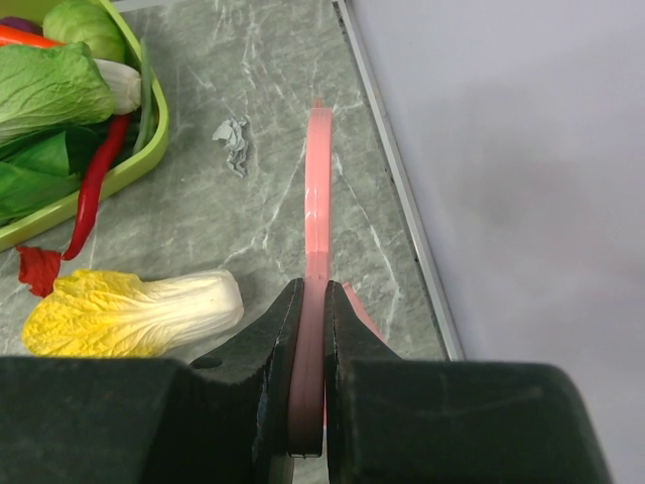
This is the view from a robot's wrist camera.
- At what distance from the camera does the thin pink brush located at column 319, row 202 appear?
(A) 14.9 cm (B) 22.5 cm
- A
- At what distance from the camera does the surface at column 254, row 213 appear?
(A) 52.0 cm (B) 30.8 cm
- A
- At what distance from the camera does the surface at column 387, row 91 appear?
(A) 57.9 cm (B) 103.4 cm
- A
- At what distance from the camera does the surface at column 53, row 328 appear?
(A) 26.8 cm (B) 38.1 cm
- B
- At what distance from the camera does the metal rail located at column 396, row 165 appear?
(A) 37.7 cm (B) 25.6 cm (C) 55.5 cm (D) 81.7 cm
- C
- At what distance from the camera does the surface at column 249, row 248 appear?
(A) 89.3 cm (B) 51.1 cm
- B
